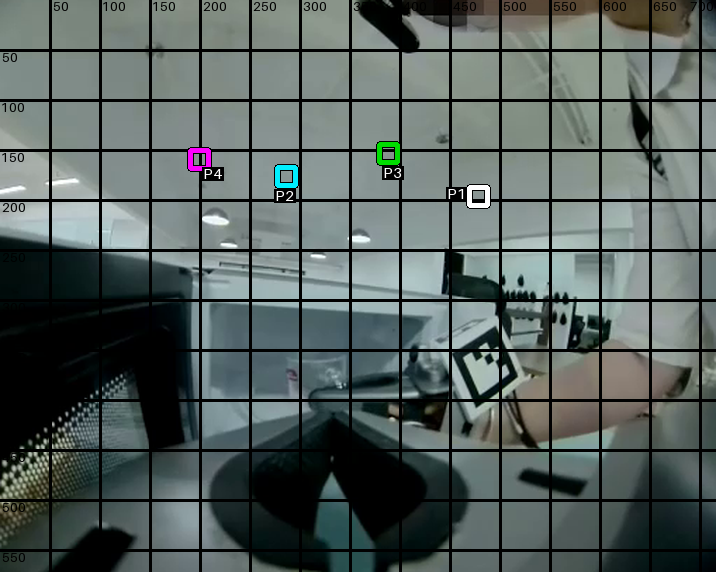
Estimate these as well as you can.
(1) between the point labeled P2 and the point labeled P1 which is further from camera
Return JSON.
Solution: {"answer": "point labeled P2"}
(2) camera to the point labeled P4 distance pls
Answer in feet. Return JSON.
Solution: {"answer_ft": 9.9}
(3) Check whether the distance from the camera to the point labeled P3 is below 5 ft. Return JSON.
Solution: {"answer": false}
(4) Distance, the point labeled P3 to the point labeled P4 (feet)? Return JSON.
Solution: {"answer_ft": 11.4}
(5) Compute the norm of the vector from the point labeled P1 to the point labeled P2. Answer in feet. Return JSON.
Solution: {"answer_ft": 12.3}
